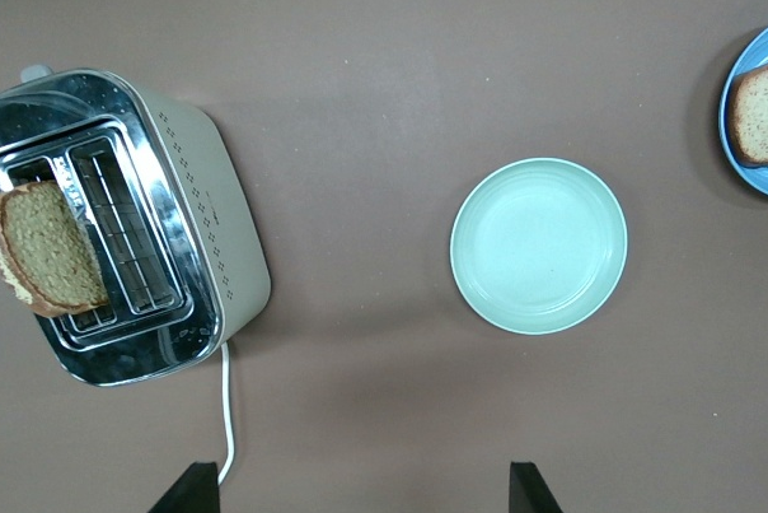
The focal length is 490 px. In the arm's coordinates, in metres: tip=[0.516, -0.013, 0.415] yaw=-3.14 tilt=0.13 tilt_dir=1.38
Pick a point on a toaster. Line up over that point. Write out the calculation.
Toaster: at (136, 159)
Going straight down, the gripper lands at: (397, 261)
Error right in the image ≈ -0.197 m
Error up in the image ≈ 0.114 m
Image right, in the arm's axes = (cos(yaw), sin(yaw)) = (cos(-3.14), sin(-3.14)) = (-1.000, -0.002)
Image up, in the arm's axes = (-sin(yaw), cos(yaw)) = (0.002, -1.000)
Move = error right × image right + error up × image up = -0.197 × (-1.000, -0.002) + 0.114 × (0.002, -1.000) = (0.197, -0.114) m
Target = tip + move = (0.516, -0.013) + (0.197, -0.114) = (0.713, -0.127) m
Length of the move = √(0.197² + (-0.114)²) = 0.228 m
Lined up before moving (within 0.02 m)? 0.228 ≥ 0.02, so no
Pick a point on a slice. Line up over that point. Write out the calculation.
Slice: at (41, 251)
Going straight down, the gripper lands at: (397, 261)
Error right in the image ≈ -0.266 m
Error up in the image ≈ 0.047 m
Image right, in the arm's axes = (cos(yaw), sin(yaw)) = (cos(-3.14), sin(-3.14)) = (-1.000, -0.002)
Image up, in the arm's axes = (-sin(yaw), cos(yaw)) = (0.002, -1.000)
Move = error right × image right + error up × image up = -0.266 × (-1.000, -0.002) + 0.047 × (0.002, -1.000) = (0.266, -0.046) m
Target = tip + move = (0.516, -0.013) + (0.266, -0.046) = (0.782, -0.059) m
Length of the move = √(0.266² + (-0.046)²) = 0.270 m
Lined up before moving (within 0.02 m)? 0.270 ≥ 0.02, so no
